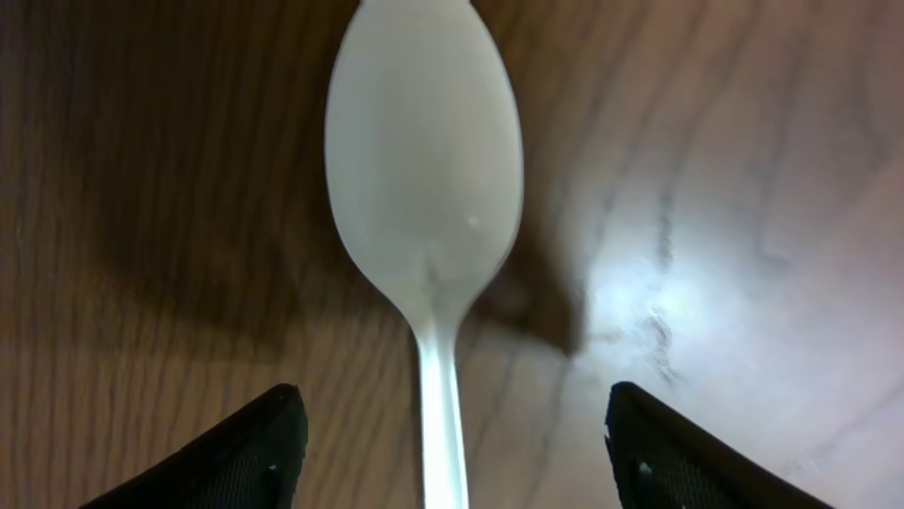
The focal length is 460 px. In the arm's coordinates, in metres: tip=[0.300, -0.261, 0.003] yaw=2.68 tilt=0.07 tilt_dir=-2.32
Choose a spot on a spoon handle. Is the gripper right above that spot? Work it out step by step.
Spoon handle: pixel (441, 416)
Going straight down, the gripper lands at: (446, 380)
Offset right in the image ≈ 0.000 m
Offset up in the image ≈ -0.011 m
Image right, in the arm's axes = (cos(yaw), sin(yaw)) = (cos(2.68), sin(2.68)) = (-0.895, 0.445)
Image up, in the arm's axes = (-sin(yaw), cos(yaw)) = (-0.445, -0.895)
Move = offset right × image right + offset up × image up = 0.000 × (-0.895, 0.445) + (-0.011) × (-0.445, -0.895) = (0.005, 0.010) m
Target = tip + move = (0.300, -0.261) + (0.005, 0.010) = (0.305, -0.251) m
Distance to move = √(0.005² + 0.010²) = 0.011 m
Lined up (within 0.02 m)? 0.011 < 0.02, so yes
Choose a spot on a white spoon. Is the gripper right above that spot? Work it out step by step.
White spoon: pixel (425, 176)
Going straight down, the gripper lands at: (446, 380)
Offset right in the image ≈ -0.003 m
Offset up in the image ≈ 0.049 m
Image right, in the arm's axes = (cos(yaw), sin(yaw)) = (cos(2.68), sin(2.68)) = (-0.895, 0.445)
Image up, in the arm's axes = (-sin(yaw), cos(yaw)) = (-0.445, -0.895)
Move = offset right × image right + offset up × image up = -0.003 × (-0.895, 0.445) + 0.049 × (-0.445, -0.895) = (-0.019, -0.045) m
Target = tip + move = (0.300, -0.261) + (-0.019, -0.045) = (0.281, -0.306) m
Distance to move = √((-0.019)² + (-0.045)²) = 0.049 m
Lined up (within 0.02 m)? 0.049 ≥ 0.02, so no
